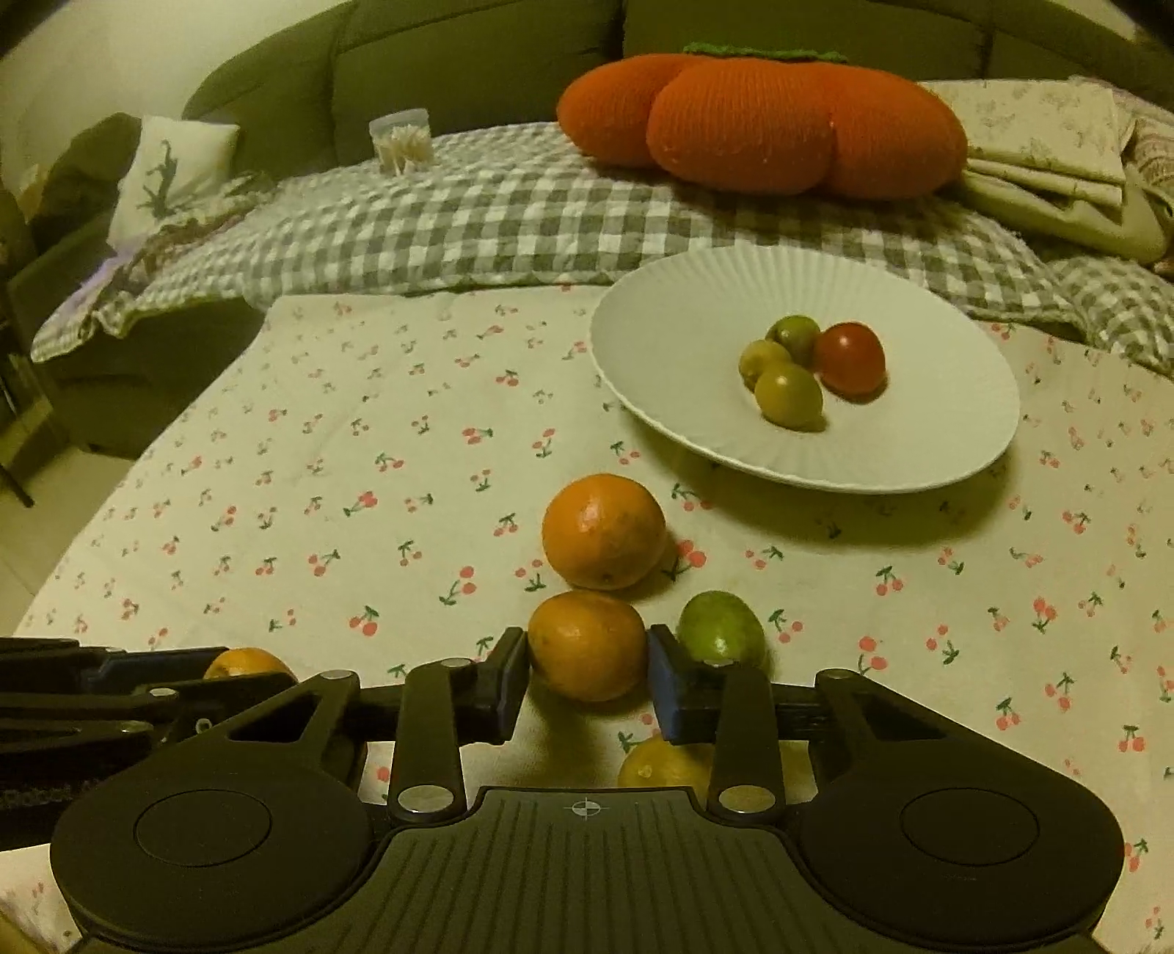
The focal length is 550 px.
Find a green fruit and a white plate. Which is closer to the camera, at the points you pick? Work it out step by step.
Green fruit: pixel (720, 627), depth ≈ 15.4 cm
White plate: pixel (661, 412), depth ≈ 20.8 cm
Compare the depths: 15.4 < 20.8
Closer: green fruit
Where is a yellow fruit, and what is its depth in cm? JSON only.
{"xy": [663, 764], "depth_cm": 12.8}
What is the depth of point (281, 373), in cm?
34.4
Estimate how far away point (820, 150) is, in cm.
27.6
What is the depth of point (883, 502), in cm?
20.4
